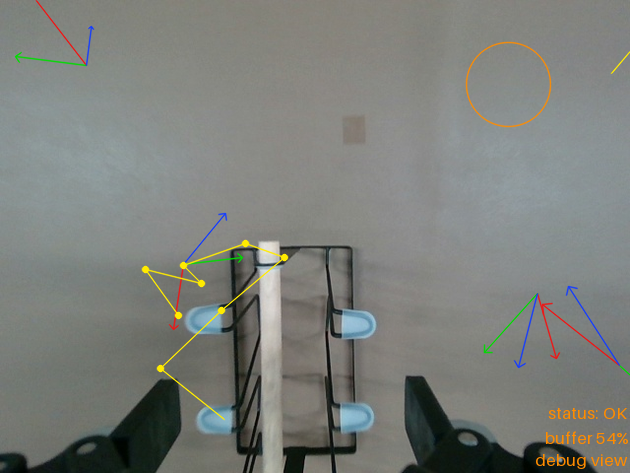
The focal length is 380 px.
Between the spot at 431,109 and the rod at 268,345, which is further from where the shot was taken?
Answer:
spot at 431,109
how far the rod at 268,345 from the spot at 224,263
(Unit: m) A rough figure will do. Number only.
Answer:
0.19
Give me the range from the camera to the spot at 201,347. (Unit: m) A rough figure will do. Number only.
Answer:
0.42
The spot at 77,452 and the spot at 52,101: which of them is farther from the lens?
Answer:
spot at 52,101
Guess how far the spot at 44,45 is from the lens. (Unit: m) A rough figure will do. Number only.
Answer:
0.41
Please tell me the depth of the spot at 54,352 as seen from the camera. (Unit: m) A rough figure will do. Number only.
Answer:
0.43
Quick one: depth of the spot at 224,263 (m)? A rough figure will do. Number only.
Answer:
0.42
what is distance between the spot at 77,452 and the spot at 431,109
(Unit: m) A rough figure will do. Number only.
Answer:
0.41
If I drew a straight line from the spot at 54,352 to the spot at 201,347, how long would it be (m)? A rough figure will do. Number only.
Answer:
0.17
